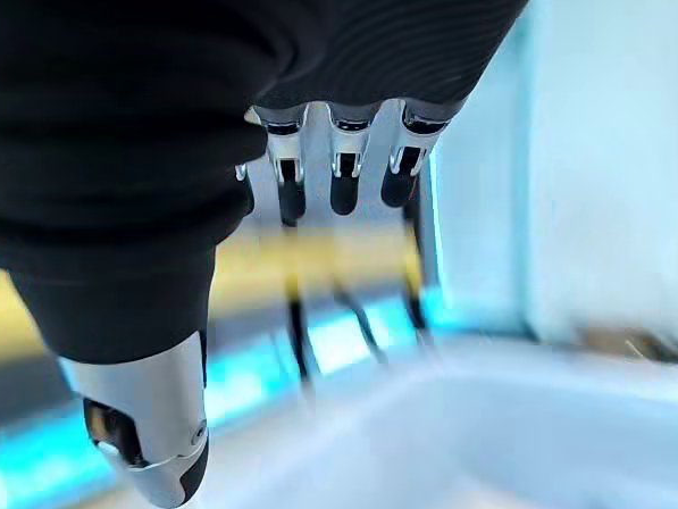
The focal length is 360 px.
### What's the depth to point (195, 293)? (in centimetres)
Approximately 7 cm.

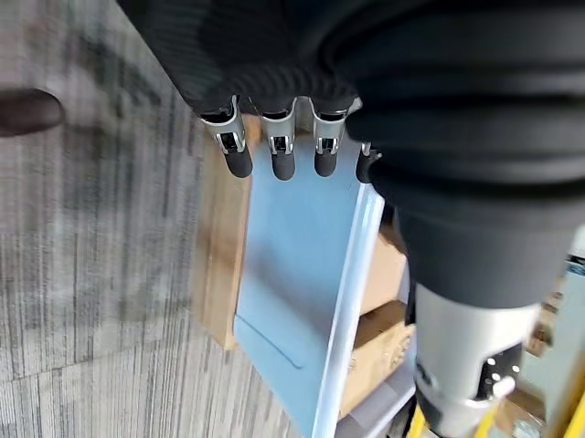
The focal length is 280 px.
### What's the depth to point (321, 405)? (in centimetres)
Approximately 35 cm.

